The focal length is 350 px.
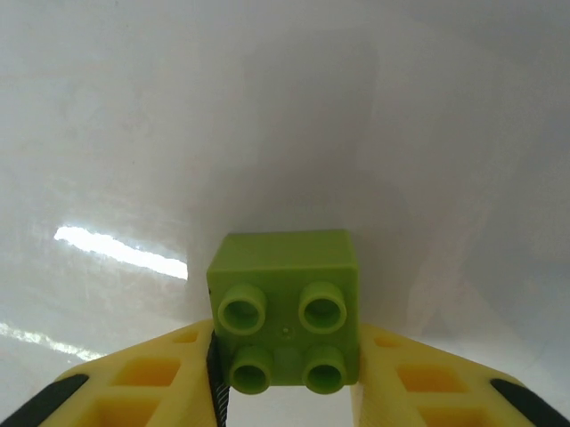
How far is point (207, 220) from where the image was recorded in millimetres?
90

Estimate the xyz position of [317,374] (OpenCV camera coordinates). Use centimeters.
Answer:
(0.7, 3.4, 7.5)

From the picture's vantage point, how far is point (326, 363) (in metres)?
0.071

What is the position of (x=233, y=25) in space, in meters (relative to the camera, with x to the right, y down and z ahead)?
(-0.011, -0.040, 0.074)

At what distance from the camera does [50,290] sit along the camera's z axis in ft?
0.328

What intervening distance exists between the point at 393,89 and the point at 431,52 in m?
0.010

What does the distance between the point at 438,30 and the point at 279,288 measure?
63 mm

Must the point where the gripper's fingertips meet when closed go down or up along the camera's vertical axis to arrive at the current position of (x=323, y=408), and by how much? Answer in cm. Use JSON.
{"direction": "down", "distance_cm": 2.8}

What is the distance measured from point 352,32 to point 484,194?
0.159ft

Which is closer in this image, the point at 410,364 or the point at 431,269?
the point at 410,364

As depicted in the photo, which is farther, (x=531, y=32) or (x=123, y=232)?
(x=123, y=232)

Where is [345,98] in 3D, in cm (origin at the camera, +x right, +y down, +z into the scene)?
(1.4, -2.6, 7.8)

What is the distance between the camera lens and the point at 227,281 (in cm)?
7.3

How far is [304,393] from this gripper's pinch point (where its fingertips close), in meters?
0.027

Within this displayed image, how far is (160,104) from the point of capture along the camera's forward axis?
3.17 inches

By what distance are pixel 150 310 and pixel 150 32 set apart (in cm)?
7.2

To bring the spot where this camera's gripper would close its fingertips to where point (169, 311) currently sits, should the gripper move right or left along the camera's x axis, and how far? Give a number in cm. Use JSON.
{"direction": "left", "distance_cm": 3.4}

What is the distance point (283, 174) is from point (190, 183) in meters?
0.023

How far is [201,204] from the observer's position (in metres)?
0.088

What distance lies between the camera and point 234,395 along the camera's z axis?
0.110 metres

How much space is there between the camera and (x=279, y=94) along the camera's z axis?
3.08 inches

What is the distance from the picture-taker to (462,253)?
0.088 m

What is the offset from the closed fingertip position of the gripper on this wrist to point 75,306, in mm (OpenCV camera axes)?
(-62, -6, 7)

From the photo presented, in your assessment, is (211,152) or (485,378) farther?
(211,152)

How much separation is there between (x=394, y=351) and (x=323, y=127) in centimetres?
5.1
